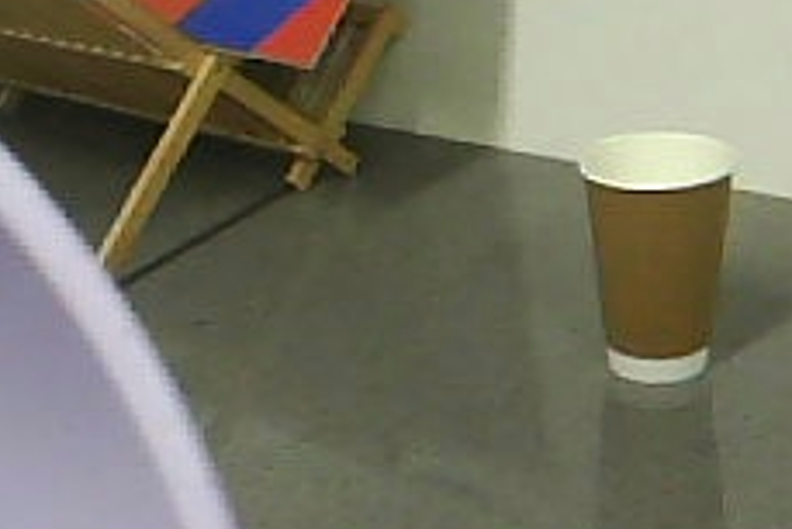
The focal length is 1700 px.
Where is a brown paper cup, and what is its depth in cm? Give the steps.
Pixel: (662, 188)
Endpoints: (657, 133), (657, 382)
Span in the image = 382 - 133 = 249 px
Physical span ~ 14.7 cm
Distance from the camera = focal length * physical span / span in the image = 1700 * 14.7 / 249 = 100.4 cm
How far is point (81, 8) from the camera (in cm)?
117.1
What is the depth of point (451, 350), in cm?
107.6
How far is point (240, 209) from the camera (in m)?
1.334
